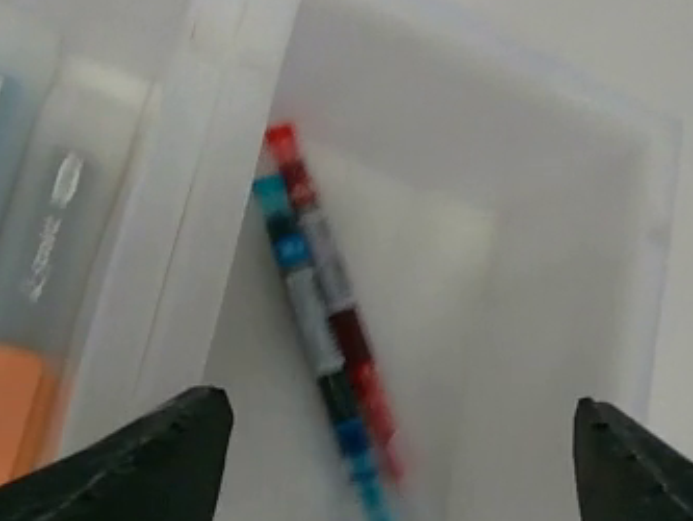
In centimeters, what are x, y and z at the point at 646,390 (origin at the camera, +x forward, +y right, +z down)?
(19.9, 7.6, 3.3)

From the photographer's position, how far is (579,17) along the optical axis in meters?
0.320

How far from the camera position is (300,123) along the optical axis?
0.823ft

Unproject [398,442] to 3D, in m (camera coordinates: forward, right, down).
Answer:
(0.250, 0.016, 0.057)

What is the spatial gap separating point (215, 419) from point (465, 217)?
15.0 cm

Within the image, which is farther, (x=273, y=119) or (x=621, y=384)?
(x=273, y=119)

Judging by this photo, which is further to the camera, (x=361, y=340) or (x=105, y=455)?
(x=361, y=340)

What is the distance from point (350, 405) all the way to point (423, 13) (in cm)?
11.0

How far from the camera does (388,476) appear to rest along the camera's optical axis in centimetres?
24.4

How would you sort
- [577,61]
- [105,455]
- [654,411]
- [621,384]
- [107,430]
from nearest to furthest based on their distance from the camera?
[105,455] < [107,430] < [621,384] < [654,411] < [577,61]

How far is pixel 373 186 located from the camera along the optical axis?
0.268 m

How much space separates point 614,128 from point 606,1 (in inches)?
5.38

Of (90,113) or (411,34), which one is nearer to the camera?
(411,34)

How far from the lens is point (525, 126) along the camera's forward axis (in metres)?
0.224

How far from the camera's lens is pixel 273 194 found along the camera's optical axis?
0.812 feet

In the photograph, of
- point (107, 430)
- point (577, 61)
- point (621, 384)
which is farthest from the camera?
point (577, 61)

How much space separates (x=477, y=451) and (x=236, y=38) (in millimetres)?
144

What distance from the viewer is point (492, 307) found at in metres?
0.269

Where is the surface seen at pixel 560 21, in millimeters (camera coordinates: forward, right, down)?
(316, 83, -92)

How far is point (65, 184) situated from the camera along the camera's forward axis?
224 mm

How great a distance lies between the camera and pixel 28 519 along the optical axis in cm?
8.8

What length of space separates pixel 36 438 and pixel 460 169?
143 mm

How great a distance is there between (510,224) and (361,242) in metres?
0.052
